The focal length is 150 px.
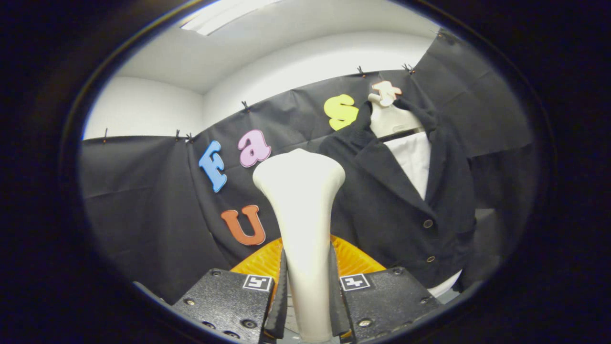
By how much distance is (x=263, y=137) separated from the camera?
0.824 meters

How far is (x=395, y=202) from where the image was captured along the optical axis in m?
0.267

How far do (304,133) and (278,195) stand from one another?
2.365 feet

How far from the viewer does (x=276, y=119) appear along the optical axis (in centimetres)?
83.0

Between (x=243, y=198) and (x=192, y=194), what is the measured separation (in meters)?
0.440

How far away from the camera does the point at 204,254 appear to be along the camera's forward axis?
0.674 meters

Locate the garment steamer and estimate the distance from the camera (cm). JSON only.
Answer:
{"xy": [302, 225], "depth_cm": 11.0}

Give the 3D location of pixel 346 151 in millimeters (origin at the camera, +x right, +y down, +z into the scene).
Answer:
(79, -56, 324)

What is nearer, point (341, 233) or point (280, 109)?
point (341, 233)

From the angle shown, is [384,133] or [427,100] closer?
[384,133]

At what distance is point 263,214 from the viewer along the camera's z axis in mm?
812

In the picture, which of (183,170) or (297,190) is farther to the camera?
(183,170)

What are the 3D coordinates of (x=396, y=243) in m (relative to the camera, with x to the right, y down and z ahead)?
(0.178, 0.165, 0.246)

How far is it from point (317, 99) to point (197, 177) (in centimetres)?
102.0

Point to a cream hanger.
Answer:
(389, 119)

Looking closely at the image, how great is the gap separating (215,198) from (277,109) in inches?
30.28

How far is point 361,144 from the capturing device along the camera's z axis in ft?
1.017

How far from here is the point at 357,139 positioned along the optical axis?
32.0 centimetres

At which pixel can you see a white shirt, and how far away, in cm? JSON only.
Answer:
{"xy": [415, 160], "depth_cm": 28.4}

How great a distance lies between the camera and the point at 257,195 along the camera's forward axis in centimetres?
82.0
